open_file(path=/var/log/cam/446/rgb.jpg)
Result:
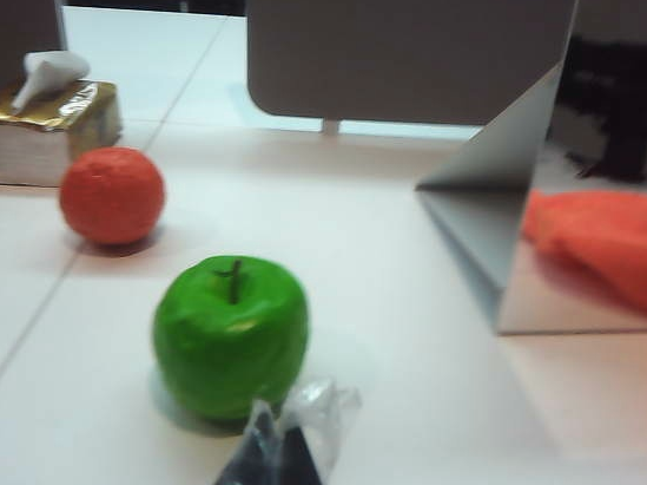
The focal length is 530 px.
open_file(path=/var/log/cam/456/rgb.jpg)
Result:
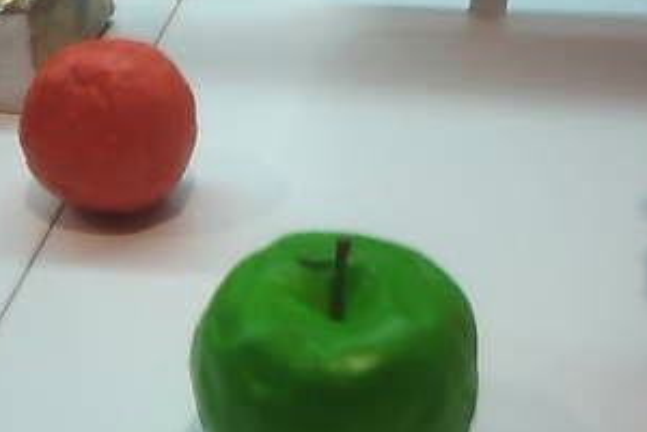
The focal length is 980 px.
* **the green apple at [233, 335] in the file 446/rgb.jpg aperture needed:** 7.7 cm
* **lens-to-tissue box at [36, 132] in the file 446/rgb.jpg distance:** 45.7 cm
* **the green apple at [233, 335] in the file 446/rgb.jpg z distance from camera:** 24.3 cm
